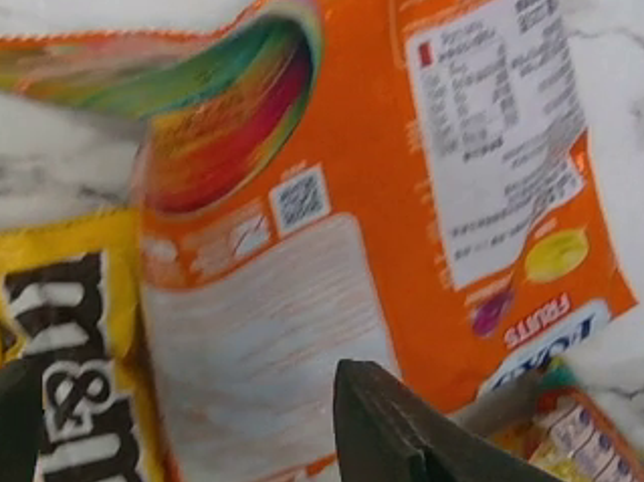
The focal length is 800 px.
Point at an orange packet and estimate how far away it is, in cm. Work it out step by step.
Position in the image: (382, 190)
Endpoints: (142, 249), (568, 46)
Size in the image = sqrt((568 - 142)^2 + (249 - 46)^2) = 472 px
Actual size ≈ 10.3 cm
Distance from the camera = focal length * actual size / size in the image = 800 * 10.3 / 472 = 17.5 cm
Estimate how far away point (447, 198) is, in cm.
17.3
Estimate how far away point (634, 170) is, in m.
0.224
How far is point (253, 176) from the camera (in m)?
0.152
